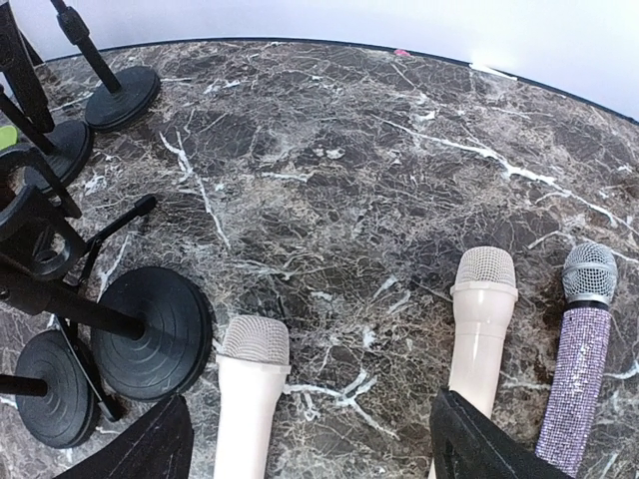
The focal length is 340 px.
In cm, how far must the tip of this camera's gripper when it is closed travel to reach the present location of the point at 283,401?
15.0

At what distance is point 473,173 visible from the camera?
286 mm

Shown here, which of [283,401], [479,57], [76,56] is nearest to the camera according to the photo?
[283,401]

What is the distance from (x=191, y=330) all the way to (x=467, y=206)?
246 millimetres

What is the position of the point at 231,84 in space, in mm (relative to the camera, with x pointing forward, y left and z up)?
(358, 91, 179)

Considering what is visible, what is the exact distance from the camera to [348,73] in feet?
1.143

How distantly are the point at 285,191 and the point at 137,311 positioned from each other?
0.524ft

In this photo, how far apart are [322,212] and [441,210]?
0.101 meters

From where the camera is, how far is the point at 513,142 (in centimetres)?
29.7

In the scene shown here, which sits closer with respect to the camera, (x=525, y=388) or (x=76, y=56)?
(x=525, y=388)

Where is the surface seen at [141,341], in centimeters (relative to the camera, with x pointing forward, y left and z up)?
(23.2, 12.9, -7.7)

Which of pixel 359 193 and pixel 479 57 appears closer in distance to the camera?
pixel 359 193

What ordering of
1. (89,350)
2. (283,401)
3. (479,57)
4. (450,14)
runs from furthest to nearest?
1. (479,57)
2. (450,14)
3. (89,350)
4. (283,401)

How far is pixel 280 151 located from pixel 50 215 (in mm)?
236

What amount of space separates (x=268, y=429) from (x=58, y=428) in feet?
0.627

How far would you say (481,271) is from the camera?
0.207m

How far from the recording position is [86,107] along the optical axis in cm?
35.9

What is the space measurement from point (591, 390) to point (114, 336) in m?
0.362

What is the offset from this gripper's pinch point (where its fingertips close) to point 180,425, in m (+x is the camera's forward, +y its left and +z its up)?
(-0.006, 0.040, -0.004)

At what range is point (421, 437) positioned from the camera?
8.17 inches

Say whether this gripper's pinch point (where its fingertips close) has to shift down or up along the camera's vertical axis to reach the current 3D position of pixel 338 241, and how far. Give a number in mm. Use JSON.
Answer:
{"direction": "up", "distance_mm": 51}

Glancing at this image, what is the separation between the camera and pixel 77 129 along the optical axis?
0.340m

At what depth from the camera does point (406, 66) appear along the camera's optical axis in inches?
13.67

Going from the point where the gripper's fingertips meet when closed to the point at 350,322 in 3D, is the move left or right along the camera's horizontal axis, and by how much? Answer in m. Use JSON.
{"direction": "right", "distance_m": 0.029}

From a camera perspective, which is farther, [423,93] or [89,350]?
[423,93]

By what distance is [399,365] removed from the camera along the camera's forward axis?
0.230m

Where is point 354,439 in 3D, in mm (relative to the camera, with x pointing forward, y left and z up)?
(212, -31, -140)
